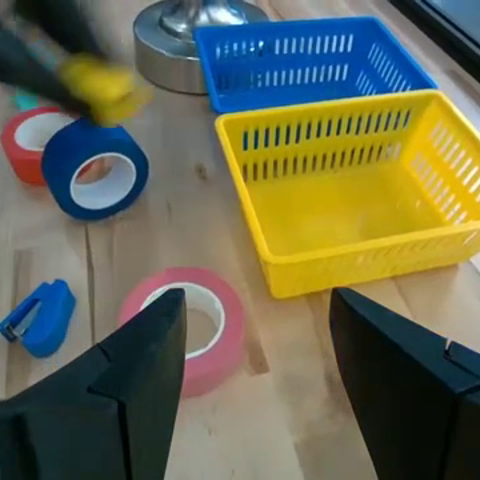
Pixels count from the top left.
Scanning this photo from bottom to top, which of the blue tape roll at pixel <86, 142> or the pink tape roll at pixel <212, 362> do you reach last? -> the blue tape roll
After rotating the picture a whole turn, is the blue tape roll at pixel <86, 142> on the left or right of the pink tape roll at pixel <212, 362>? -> left
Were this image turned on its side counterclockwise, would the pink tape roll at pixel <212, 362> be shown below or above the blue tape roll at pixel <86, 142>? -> above
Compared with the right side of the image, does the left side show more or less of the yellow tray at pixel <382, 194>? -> less
